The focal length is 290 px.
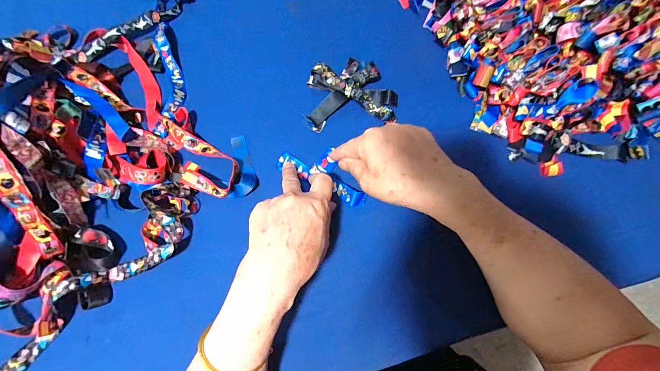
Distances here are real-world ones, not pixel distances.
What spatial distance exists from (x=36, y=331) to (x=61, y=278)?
0.203 ft

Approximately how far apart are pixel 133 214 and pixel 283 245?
25.5 centimetres

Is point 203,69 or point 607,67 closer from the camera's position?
point 607,67

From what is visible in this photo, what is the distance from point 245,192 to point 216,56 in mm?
246

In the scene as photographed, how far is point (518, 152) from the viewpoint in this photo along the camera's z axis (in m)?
0.378

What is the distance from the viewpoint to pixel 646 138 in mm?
376

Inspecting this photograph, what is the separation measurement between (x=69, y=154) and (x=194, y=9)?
0.988 ft

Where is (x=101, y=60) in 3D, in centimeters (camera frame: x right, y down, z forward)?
(-35.5, -19.3, 45.7)

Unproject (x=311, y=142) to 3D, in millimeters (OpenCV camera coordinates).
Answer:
(-25, -58, 402)

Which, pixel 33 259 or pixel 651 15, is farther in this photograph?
pixel 651 15

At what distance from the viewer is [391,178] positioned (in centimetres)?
27.9

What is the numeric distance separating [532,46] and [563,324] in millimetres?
336

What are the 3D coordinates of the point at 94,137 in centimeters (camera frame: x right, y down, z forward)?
(-29.9, -6.1, 37.3)

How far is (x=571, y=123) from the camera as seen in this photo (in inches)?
15.50

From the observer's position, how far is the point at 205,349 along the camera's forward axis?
10.38 inches

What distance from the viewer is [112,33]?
0.460 metres

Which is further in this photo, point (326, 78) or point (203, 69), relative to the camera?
point (203, 69)

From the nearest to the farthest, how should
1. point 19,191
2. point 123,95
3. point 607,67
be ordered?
point 19,191
point 607,67
point 123,95

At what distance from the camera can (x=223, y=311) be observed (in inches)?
10.60

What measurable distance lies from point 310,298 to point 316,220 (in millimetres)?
111

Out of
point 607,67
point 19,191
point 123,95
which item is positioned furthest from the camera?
point 123,95

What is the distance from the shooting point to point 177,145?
408mm

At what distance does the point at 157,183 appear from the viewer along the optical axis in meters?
0.370
